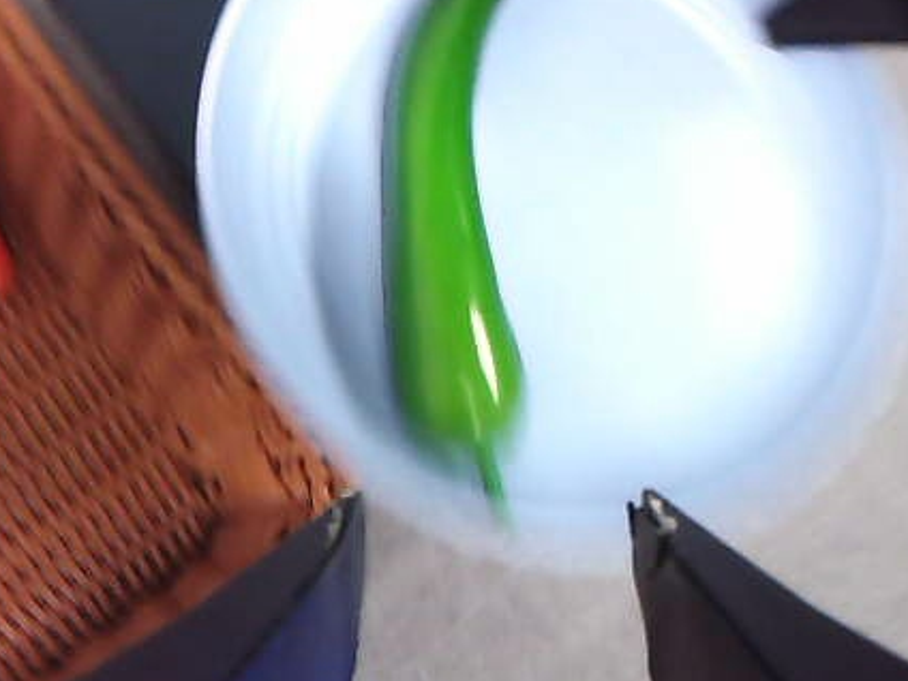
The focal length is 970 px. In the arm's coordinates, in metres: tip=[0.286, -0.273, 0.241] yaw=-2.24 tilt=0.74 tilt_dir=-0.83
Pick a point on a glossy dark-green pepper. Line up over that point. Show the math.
Glossy dark-green pepper: pixel (455, 354)
Spot straight below the gripper: (412, 657)
Error right in the image ≈ 0.002 m
Error up in the image ≈ 0.064 m
Image right, in the arm's axes = (cos(yaw), sin(yaw)) = (cos(-2.24), sin(-2.24)) = (-0.620, -0.784)
Image up, in the arm's axes = (-sin(yaw), cos(yaw)) = (0.784, -0.620)
Move = error right * image right + error up * image up = 0.002 * (-0.620, -0.784) + 0.064 * (0.784, -0.620) = (0.049, -0.041) m
New position = tip + move = (0.286, -0.273) + (0.049, -0.041) = (0.335, -0.314) m
Distance to move = sqrt(0.049^2 + (-0.041)^2) = 0.064 m
Lined up before moving (within 0.02 m)? 0.064 >= 0.02, so no
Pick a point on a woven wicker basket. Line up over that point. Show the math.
Woven wicker basket: pixel (50, 465)
Spot straight below the gripper: (412, 657)
Error right in the image ≈ -0.122 m
Error up in the image ≈ 0.061 m
Image right, in the arm's axes = (cos(yaw), sin(yaw)) = (cos(-2.24), sin(-2.24)) = (-0.620, -0.784)
Image up, in the arm's axes = (-sin(yaw), cos(yaw)) = (0.784, -0.620)
Move = error right * image right + error up * image up = -0.122 * (-0.620, -0.784) + 0.061 * (0.784, -0.620) = (0.123, 0.058) m
New position = tip + move = (0.286, -0.273) + (0.123, 0.058) = (0.409, -0.215) m
Distance to move = sqrt(0.123^2 + 0.058^2) = 0.136 m
Lined up before moving (within 0.02 m)? 0.136 >= 0.02, so no
